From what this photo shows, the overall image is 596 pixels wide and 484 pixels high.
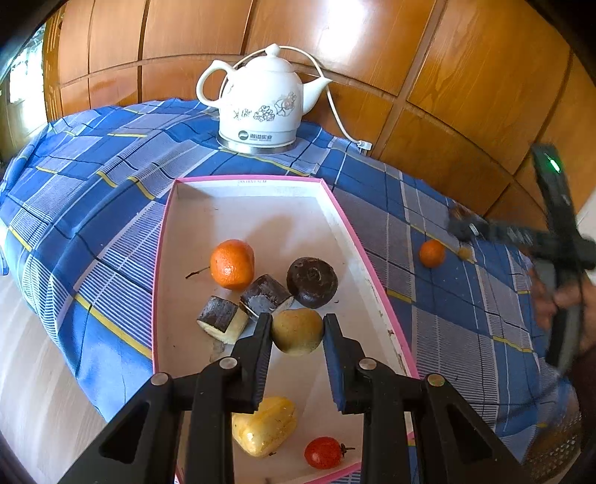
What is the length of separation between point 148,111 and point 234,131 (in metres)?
0.385

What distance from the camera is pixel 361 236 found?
285mm

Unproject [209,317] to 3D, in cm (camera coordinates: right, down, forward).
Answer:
(-5.9, 3.9, 14.4)

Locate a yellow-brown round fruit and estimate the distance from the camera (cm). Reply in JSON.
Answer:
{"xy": [297, 330], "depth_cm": 10.7}

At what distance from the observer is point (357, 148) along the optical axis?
481mm

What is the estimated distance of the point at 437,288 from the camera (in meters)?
0.268

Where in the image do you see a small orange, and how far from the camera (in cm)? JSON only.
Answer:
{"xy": [432, 253], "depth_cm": 26.9}

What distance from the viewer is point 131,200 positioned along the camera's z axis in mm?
223

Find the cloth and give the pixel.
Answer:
(93, 209)

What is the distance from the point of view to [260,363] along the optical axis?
8.0cm

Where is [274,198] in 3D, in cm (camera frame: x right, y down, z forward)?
(-2.8, -7.8, 28.1)

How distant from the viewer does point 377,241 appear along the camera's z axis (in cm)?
29.0

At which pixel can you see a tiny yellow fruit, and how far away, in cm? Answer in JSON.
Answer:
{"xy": [464, 253], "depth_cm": 32.4}

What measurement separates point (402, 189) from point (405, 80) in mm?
260

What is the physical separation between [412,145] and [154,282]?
0.569 meters

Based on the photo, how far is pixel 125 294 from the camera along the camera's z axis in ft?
0.530

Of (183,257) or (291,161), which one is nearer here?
(183,257)

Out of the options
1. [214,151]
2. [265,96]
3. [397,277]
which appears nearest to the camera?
[397,277]

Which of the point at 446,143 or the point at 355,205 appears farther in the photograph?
the point at 446,143

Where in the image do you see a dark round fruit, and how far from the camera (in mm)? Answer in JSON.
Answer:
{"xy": [312, 276], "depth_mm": 192}

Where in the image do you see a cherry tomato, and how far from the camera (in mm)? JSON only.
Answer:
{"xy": [323, 452], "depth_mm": 110}

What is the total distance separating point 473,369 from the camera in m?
0.197

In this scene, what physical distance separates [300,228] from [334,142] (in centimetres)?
32.8
